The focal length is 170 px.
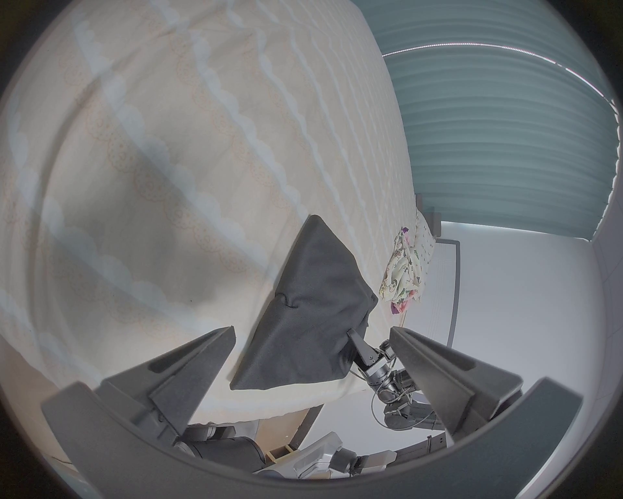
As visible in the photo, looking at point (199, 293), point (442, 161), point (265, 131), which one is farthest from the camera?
point (442, 161)

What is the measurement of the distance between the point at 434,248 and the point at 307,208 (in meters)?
1.784

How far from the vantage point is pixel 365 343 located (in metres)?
0.281

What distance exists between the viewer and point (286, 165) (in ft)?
0.547

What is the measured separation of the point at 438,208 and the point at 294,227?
2.030 m

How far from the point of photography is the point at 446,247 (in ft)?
4.626

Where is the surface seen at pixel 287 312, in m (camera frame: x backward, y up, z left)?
(-0.167, -0.064, 0.024)

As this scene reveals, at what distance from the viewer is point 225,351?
0.245ft

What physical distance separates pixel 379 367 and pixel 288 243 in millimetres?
303

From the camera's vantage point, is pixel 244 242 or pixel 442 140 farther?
pixel 442 140

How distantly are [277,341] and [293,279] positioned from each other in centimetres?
6.8

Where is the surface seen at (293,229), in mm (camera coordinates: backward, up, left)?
(-187, 23, 19)

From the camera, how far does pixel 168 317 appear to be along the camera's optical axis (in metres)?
0.093

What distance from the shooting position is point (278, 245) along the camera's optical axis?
0.563 ft

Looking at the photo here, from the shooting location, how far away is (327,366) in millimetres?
249

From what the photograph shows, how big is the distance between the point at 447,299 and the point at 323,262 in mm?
1526

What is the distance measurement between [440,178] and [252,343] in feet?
6.238

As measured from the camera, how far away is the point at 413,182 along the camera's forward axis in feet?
4.871

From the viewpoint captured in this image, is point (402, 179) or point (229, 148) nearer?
point (229, 148)

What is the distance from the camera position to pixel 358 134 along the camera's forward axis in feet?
0.980

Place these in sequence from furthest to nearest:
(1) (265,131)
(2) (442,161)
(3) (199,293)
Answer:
(2) (442,161)
(1) (265,131)
(3) (199,293)

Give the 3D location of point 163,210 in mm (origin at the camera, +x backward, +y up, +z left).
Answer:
(-87, 26, 97)

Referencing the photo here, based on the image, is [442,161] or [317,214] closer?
[317,214]
